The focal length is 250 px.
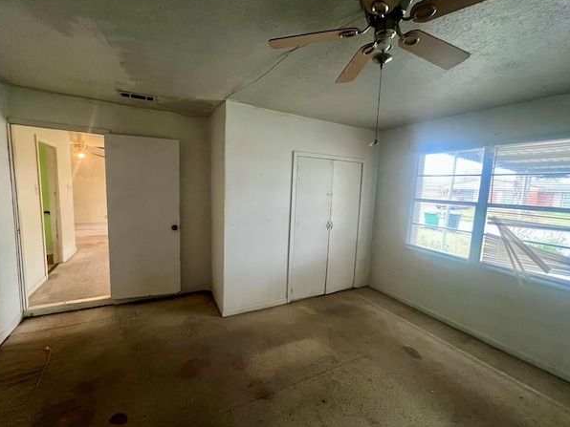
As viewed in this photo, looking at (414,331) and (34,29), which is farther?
(414,331)

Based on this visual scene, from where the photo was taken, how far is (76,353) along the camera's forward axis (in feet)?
6.94

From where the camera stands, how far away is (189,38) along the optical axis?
1523 millimetres

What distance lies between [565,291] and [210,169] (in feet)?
12.6

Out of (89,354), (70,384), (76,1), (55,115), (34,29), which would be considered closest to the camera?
(76,1)

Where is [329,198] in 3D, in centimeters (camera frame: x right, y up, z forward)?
(61, 22, 344)

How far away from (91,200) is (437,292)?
879 cm

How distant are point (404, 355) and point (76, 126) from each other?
4.10 metres

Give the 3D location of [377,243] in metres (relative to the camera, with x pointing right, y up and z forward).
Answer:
(1.43, -0.46, 3.85)

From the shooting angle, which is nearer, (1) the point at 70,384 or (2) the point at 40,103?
(1) the point at 70,384

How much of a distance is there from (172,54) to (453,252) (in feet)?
11.2

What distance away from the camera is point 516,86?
2066 mm

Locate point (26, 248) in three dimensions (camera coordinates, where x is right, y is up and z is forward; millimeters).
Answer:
(-3175, -431, 2945)

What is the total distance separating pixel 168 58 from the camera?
178cm

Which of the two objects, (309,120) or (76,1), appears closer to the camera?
(76,1)

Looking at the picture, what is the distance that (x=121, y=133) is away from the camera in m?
2.88

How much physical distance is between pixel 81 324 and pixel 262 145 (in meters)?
2.74

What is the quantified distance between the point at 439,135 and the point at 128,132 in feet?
12.3

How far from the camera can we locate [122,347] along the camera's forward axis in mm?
2242

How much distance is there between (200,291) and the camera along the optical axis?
137 inches

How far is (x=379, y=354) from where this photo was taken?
2.32 meters

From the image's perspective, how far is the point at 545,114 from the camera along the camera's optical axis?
2.27 m

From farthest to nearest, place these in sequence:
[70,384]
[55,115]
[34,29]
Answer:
[55,115] → [70,384] → [34,29]
